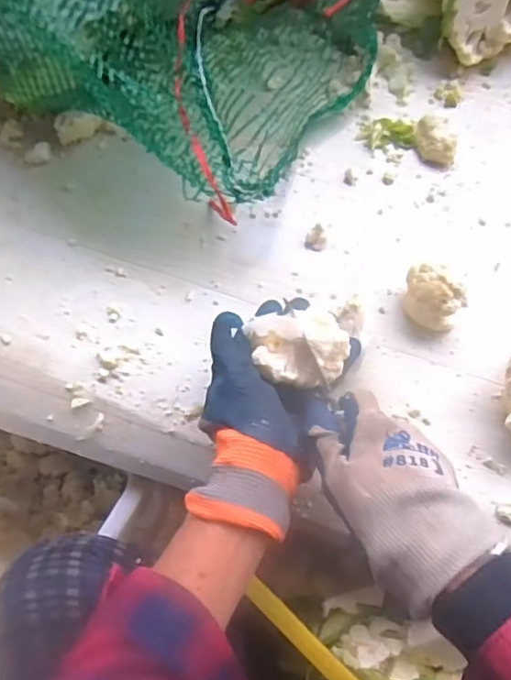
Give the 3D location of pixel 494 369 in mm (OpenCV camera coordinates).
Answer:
(195, 25, 479)

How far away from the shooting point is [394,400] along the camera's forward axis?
48.2cm

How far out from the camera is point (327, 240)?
540mm

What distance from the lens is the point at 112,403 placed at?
506 millimetres

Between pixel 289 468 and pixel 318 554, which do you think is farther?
pixel 318 554

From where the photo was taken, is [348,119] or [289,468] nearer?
[289,468]

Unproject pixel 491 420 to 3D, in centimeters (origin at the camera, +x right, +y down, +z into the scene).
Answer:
(19.0, 6.5, 46.7)

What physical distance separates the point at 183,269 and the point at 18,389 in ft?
0.573

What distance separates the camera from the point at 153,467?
0.499m

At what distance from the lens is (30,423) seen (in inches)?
20.67

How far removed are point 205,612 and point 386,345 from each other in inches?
10.39

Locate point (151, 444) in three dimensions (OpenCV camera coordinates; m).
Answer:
(-0.085, 0.088, 0.496)

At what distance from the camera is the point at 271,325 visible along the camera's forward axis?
1.376ft

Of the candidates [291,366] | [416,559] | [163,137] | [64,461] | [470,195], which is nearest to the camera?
[416,559]

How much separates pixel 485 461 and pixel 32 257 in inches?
16.70

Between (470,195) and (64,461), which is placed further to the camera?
(64,461)

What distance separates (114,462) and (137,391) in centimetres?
6.5

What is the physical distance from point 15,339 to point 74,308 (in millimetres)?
57

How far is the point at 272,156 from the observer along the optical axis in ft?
1.843

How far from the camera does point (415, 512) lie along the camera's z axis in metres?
0.321

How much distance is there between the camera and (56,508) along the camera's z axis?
0.802 m

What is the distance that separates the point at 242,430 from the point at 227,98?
304 mm

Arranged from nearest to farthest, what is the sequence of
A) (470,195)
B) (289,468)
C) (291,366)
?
(289,468) → (291,366) → (470,195)
